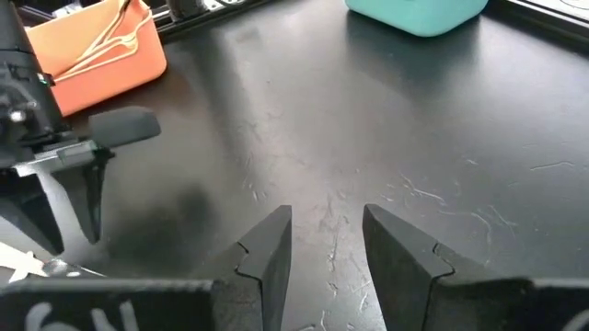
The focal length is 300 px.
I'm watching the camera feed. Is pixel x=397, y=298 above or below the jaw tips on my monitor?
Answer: below
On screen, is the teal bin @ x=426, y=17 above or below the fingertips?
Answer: above
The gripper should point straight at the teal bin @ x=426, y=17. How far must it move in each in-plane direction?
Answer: right by 0.145 meters, up by 0.099 meters
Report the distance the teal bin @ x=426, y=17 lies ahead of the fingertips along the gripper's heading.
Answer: 0.310 meters
